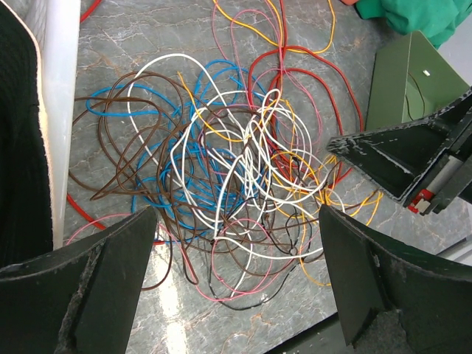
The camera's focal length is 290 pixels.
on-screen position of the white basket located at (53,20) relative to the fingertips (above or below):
above
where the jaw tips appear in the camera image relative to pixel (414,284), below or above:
above
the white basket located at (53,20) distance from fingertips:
5.2in
